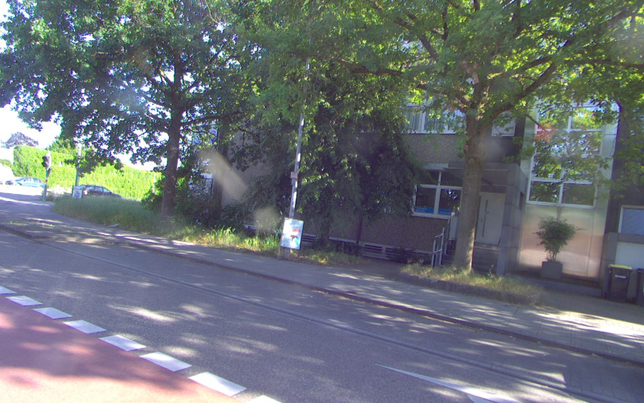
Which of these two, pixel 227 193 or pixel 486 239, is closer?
pixel 486 239

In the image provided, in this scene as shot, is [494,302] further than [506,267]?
No

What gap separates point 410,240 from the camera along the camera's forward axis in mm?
20168

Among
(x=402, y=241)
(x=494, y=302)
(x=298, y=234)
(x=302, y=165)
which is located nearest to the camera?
(x=494, y=302)

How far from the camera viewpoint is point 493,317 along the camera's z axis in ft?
27.0

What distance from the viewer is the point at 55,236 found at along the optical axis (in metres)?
12.2

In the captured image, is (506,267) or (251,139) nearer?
(506,267)

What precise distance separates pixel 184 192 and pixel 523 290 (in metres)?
14.4

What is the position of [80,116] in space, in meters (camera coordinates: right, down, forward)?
(-10.48, -3.53, 18.55)

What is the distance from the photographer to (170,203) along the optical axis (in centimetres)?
1723

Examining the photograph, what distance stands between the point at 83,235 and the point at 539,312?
41.7 ft

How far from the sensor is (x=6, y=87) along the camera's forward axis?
1358 cm

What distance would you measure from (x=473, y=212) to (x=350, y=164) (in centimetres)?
525

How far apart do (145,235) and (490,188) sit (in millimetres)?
14617

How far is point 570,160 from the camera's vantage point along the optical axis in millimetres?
14952

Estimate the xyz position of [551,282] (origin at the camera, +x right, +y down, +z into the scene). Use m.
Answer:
(7.56, 2.57, 14.05)

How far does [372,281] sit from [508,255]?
22.0 feet

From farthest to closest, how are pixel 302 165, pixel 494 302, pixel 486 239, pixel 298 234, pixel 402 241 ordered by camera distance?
pixel 402 241
pixel 486 239
pixel 302 165
pixel 298 234
pixel 494 302

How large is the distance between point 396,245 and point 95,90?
14.1 meters

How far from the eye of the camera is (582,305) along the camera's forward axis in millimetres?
11038

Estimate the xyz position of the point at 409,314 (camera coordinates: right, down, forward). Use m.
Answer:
(1.65, 2.05, 7.99)

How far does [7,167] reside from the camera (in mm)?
59532

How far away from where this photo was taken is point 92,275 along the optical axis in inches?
311
